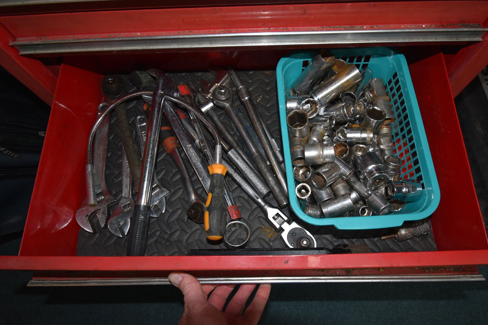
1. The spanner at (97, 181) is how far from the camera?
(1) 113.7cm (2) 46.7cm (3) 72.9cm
2
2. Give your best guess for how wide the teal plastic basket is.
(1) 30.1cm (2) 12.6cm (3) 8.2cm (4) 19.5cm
4
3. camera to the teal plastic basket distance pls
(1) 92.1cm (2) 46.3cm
2
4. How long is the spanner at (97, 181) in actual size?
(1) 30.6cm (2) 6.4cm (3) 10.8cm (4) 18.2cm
4
